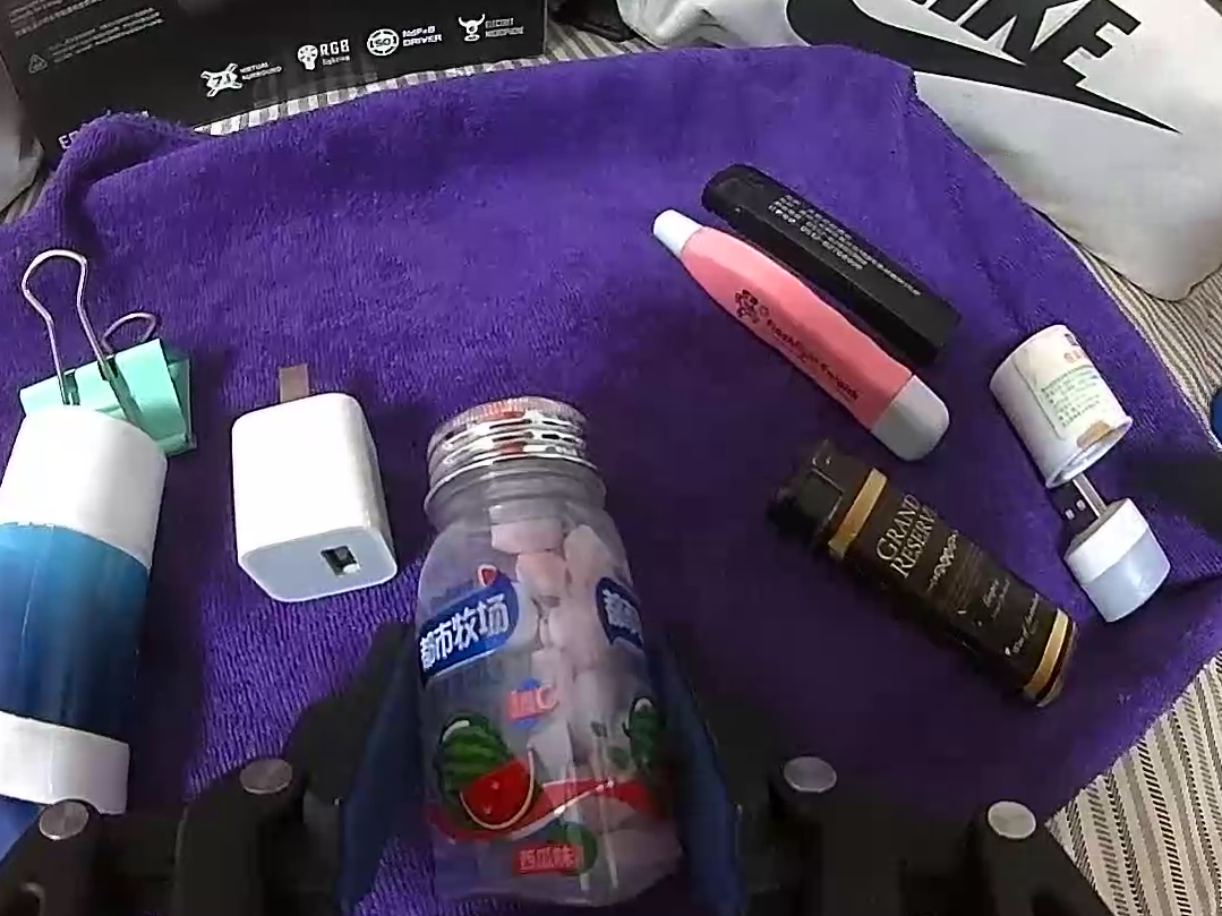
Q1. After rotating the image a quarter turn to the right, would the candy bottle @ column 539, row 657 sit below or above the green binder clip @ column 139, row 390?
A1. Below.

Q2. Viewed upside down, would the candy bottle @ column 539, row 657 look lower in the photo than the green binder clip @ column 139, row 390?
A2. No.

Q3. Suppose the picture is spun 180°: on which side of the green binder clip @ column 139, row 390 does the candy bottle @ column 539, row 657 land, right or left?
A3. Left.

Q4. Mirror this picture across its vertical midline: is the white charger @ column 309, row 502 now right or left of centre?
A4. Right.

